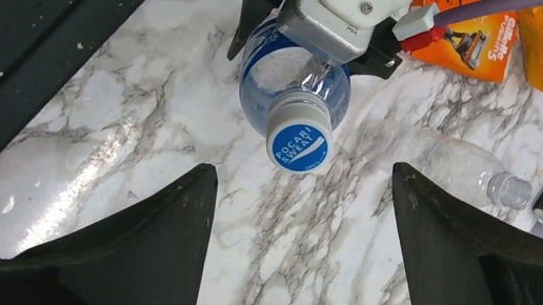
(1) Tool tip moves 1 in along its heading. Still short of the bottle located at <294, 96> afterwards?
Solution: yes
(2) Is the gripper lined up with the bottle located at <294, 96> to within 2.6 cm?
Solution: yes
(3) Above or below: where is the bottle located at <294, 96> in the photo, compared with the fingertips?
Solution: above
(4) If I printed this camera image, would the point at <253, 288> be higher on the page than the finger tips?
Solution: no
